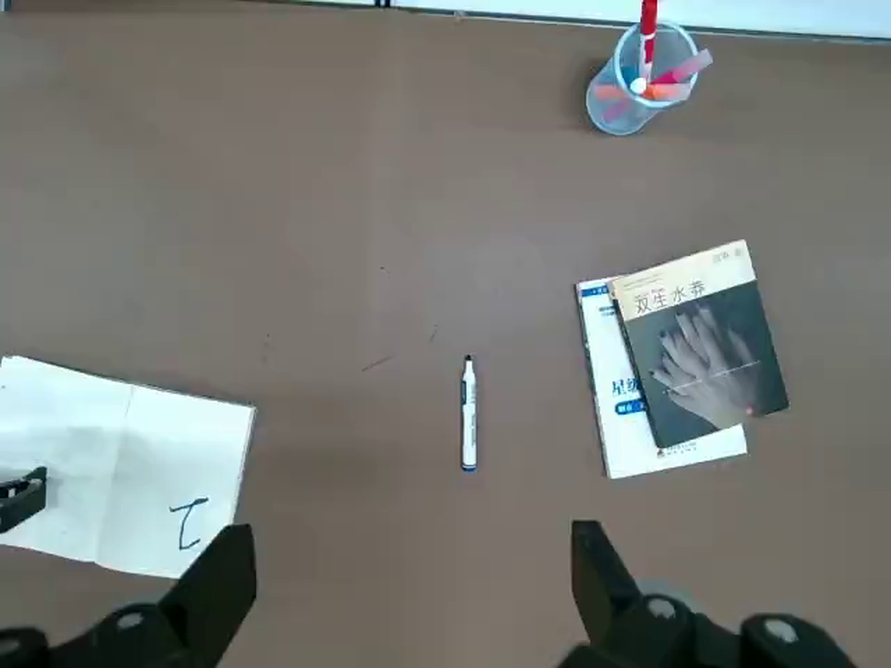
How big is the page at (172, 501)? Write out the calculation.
Physical size ≈ 20.8 cm
Edge pixels: (158, 574), (193, 397)
Size in pixels = √((193 - 158)² + (574 - 397)²) = 180 px
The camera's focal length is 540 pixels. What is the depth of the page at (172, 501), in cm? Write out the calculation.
Distance from the camera = focal length × physical size / size in pixels = 540 × 20.8 / 180 = 62.4 cm
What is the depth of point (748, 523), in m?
0.661
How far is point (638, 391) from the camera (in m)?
0.643
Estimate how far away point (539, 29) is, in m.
0.641
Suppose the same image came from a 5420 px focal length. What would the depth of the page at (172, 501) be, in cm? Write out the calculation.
Distance from the camera = focal length × physical size / size in pixels = 5420 × 20.8 / 180 = 626.3 cm
